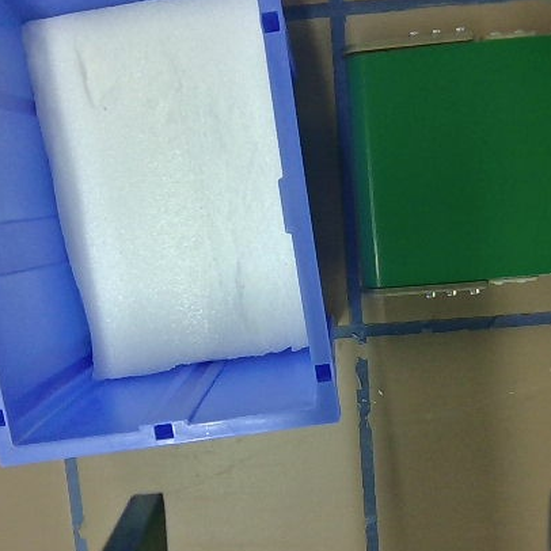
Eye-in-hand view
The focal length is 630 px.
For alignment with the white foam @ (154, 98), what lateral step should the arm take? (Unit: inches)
left by 4.7 in
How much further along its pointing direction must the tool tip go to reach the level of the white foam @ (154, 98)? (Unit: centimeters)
about 29.7 cm
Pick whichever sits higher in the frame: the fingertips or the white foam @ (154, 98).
the white foam @ (154, 98)
